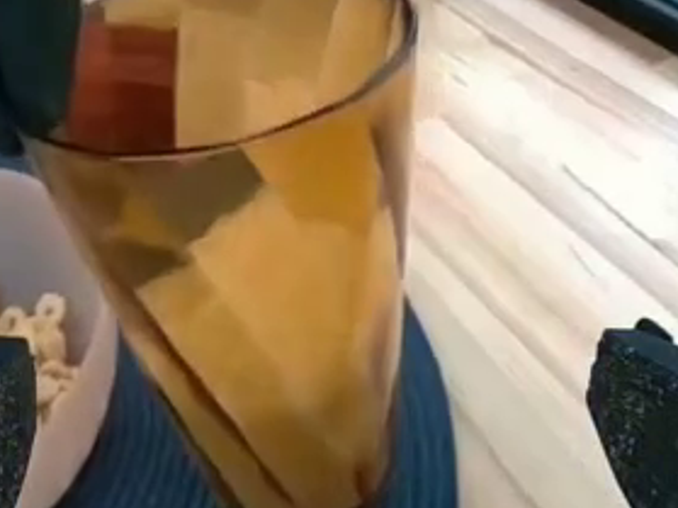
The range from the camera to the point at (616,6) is 47 cm.
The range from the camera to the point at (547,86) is 43 cm.
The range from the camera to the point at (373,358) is 20 cm.
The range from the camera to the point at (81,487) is 27 cm.
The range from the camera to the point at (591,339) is 31 cm.
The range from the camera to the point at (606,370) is 11 cm.
